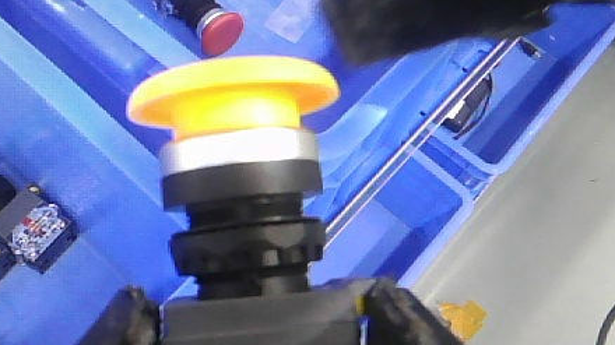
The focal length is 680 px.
the red cap at <222, 32> distance from viewpoint: 20.6 inches.
the yellow button at <228, 92> observed depth: 4.4 inches.
the yellow button at <228, 92> breadth: 0.5 inches.
real length of the yellow button at <228, 92>: 1.4 inches.
3D distance between the yellow button at <228, 92> and the red cap at <222, 32>: 16.7 inches.
